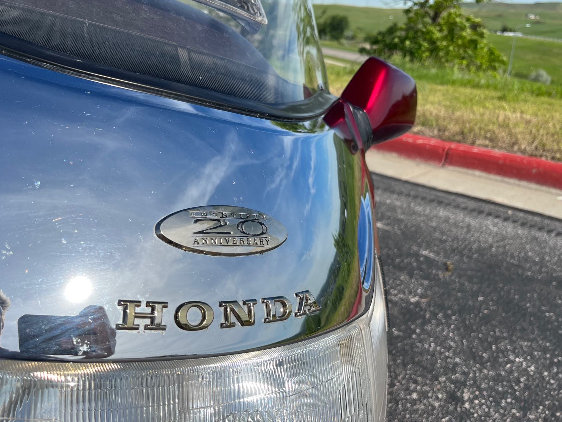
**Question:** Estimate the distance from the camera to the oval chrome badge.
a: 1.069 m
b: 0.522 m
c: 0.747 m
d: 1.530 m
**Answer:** b

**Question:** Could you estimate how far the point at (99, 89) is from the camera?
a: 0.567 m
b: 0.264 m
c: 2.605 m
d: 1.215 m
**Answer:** a

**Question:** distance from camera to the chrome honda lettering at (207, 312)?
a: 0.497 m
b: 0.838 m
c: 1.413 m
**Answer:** a

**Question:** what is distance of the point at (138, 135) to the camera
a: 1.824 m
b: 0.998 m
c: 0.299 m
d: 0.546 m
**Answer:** d

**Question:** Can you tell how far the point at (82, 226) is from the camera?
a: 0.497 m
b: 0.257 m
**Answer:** a

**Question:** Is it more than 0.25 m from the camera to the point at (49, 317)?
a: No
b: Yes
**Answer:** b

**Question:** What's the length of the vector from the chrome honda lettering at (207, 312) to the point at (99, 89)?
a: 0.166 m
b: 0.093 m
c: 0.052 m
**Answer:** a

